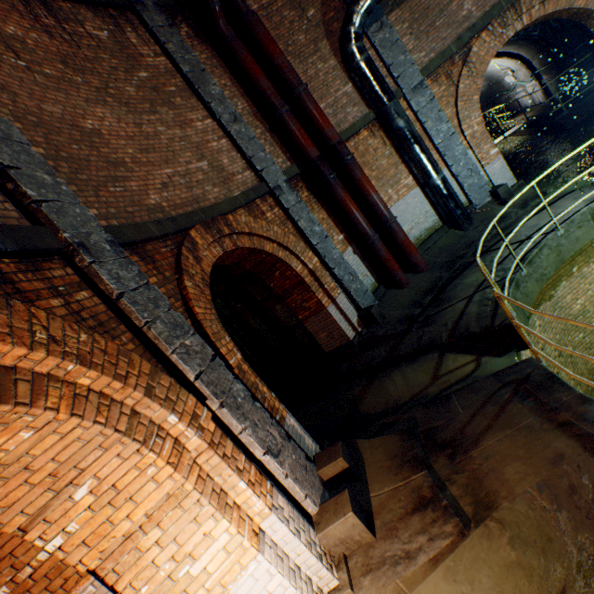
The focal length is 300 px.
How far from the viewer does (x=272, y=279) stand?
7.63 metres

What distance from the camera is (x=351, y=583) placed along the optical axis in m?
3.03

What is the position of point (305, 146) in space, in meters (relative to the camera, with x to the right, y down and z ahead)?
(0.23, -3.98, 7.83)

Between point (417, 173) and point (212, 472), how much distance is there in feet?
31.5

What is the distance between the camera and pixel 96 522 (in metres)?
2.19

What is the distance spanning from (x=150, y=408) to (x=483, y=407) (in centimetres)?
415

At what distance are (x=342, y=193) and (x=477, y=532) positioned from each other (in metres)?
7.31

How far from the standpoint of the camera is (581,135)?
36.0ft

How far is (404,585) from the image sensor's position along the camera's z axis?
2.91 metres

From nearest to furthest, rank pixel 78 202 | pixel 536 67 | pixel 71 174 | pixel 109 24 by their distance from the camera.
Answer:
pixel 78 202 < pixel 71 174 < pixel 109 24 < pixel 536 67

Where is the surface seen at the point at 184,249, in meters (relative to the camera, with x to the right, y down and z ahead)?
(-1.80, -0.76, 4.75)

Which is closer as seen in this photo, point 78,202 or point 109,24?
point 78,202

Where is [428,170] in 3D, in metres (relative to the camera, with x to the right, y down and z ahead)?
(3.93, -3.80, 8.90)

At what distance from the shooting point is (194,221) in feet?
17.9

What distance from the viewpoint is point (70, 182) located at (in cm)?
377

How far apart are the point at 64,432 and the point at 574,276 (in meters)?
9.61

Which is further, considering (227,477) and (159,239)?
(159,239)

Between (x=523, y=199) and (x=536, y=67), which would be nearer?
(x=523, y=199)

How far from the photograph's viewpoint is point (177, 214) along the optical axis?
5.35m

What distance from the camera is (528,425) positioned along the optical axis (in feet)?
11.5

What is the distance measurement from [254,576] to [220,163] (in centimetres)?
718

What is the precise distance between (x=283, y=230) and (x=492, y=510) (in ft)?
20.2

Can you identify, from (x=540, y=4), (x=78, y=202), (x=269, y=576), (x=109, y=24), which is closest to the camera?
(x=269, y=576)
